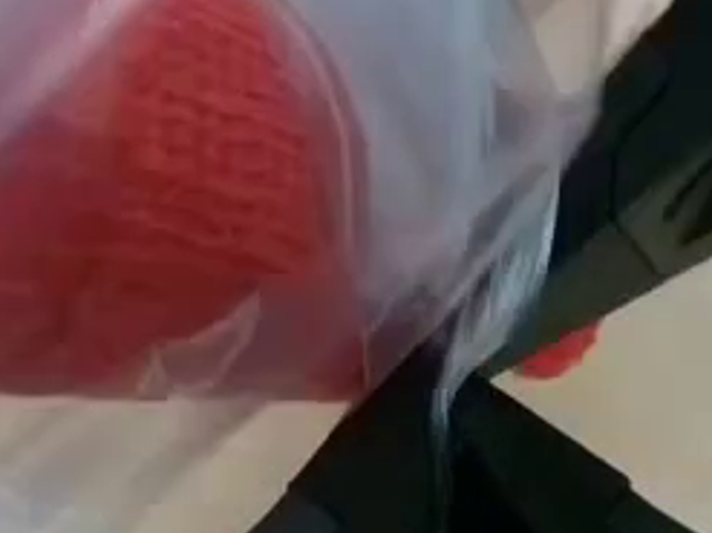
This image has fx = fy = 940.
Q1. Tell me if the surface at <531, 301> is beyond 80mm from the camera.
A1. yes

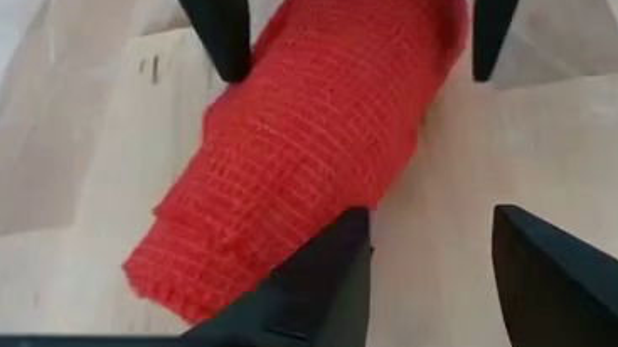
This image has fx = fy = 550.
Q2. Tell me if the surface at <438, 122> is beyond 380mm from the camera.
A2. no

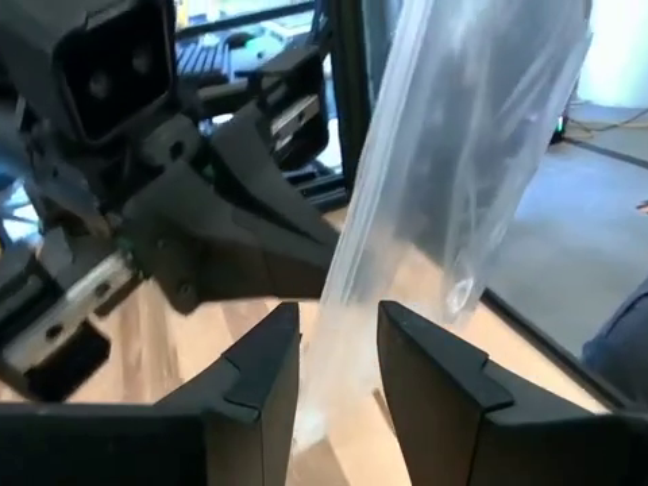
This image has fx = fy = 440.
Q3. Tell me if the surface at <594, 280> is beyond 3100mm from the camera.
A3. no

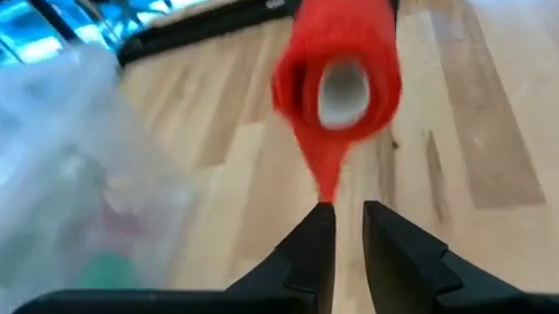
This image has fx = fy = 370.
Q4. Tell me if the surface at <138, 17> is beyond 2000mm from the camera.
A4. yes

